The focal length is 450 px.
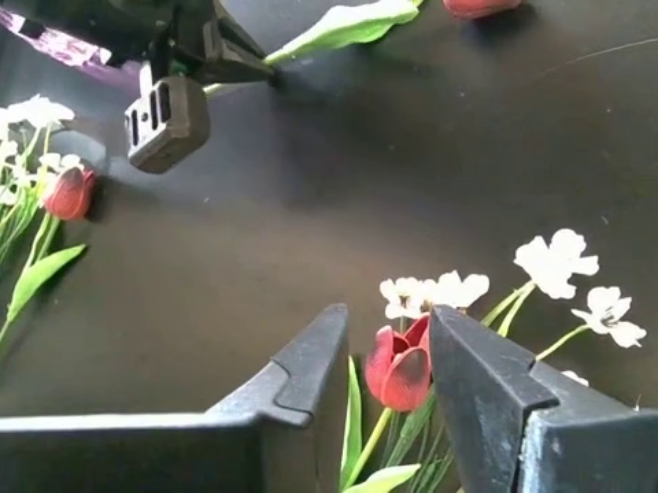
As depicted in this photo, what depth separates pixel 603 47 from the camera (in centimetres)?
22.6

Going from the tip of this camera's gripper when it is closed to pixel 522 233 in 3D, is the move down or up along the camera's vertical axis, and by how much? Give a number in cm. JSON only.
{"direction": "up", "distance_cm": 2.6}

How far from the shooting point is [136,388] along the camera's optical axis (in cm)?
35.8

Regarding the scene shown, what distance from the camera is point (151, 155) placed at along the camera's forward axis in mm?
242

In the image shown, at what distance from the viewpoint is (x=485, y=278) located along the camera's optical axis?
0.241m

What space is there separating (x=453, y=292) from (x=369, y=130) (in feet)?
0.382

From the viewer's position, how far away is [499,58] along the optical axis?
0.252 m

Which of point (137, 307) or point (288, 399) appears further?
point (137, 307)

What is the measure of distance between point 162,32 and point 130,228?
0.183 metres

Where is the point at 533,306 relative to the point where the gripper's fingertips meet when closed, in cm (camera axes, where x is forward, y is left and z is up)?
(12.0, -9.1, -1.3)

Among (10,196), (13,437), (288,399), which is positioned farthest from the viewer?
(10,196)

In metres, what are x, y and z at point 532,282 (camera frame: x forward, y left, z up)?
(0.229, -0.108, -0.019)

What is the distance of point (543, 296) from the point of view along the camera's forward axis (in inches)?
8.92

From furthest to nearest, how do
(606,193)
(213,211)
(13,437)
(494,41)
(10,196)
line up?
(10,196) → (213,211) → (494,41) → (606,193) → (13,437)

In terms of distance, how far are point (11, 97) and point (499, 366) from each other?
23.29 inches

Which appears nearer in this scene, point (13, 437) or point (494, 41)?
point (13, 437)

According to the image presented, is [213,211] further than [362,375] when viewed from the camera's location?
Yes

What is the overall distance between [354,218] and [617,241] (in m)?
0.147

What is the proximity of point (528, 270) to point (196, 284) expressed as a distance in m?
0.233

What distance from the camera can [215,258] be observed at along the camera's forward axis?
1.096ft

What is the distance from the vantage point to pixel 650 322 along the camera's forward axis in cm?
20.3

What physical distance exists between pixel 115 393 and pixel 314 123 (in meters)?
0.268

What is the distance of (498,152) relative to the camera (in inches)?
9.69

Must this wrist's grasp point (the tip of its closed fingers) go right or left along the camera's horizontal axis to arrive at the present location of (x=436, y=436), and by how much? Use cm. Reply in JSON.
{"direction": "right", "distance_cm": 4.2}

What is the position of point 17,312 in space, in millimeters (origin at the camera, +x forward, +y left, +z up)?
(428, 289, -62)

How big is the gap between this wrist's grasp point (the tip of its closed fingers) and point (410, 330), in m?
0.147

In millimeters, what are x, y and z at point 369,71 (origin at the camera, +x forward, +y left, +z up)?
(291, -27, 115)
